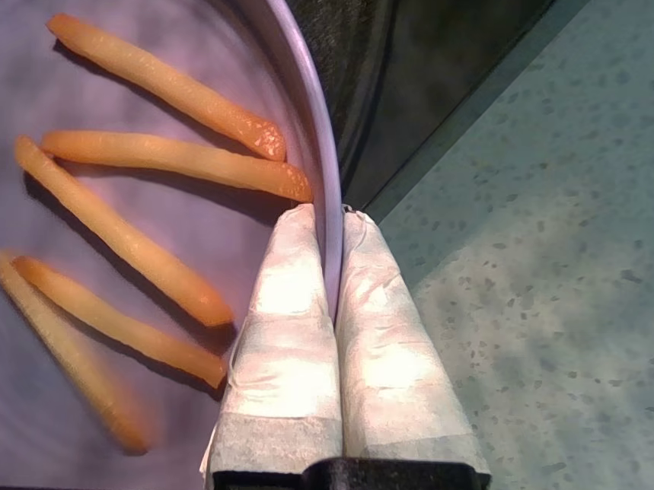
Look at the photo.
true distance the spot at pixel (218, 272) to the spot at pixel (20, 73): 103 mm
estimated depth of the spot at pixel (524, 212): 164 mm
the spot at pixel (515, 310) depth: 170 mm
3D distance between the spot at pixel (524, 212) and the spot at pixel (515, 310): 33 mm
